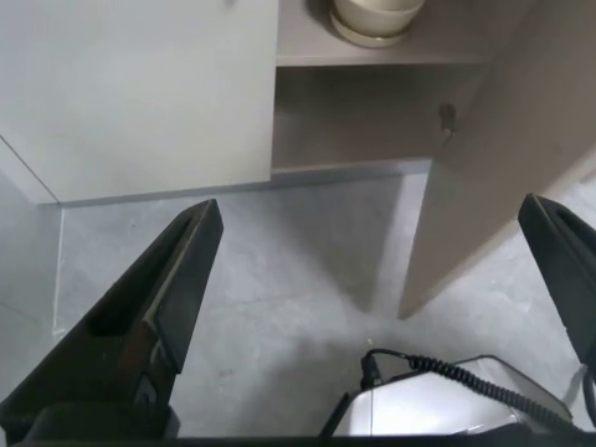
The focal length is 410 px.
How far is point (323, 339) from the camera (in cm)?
84.8
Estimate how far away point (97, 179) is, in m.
0.716
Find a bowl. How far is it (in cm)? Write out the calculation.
Position in the image: (375, 18)
Edge pixels: (340, 18), (412, 18)
Size in the image = 412 - 340 = 72 px
Real size ≈ 10.8 cm
Depth = focal length · real size / size in the image = 410 · 10.8 / 72 = 61.5 cm
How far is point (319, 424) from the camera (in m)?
0.776
